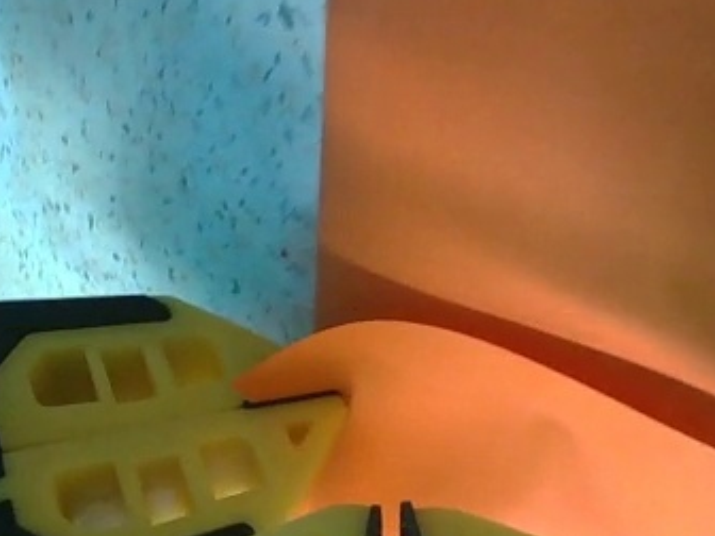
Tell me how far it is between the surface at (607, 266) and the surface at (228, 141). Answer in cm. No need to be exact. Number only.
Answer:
8
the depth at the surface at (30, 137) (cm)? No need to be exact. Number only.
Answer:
23
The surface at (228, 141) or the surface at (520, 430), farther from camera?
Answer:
surface at (228, 141)
